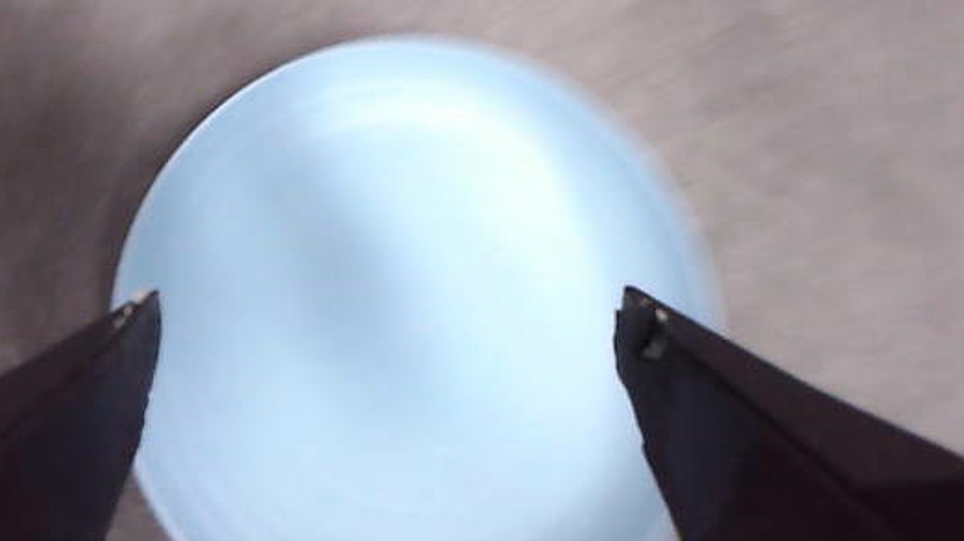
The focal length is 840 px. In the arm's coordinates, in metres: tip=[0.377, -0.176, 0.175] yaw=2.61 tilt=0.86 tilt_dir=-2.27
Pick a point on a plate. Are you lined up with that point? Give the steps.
Plate: at (394, 244)
Where the gripper would land if lowered straight down: (299, 458)
Error right in the picture ≈ 0.030 m
Error up in the picture ≈ 0.072 m
Picture right, in the arm's axes = (cos(yaw), sin(yaw)) = (cos(2.61), sin(2.61)) = (-0.862, 0.507)
Picture up, in the arm's axes = (-sin(yaw), cos(yaw)) = (-0.507, -0.862)
Move = error right × picture right + error up × picture up = 0.030 × (-0.862, 0.507) + 0.072 × (-0.507, -0.862) = (-0.062, -0.047) m
Target = tip + move = (0.377, -0.176) + (-0.062, -0.047) = (0.315, -0.223) m
Length of the move = √((-0.062)² + (-0.047)²) = 0.078 m
Lined up (within 0.02 m)? 0.078 ≥ 0.02, so no
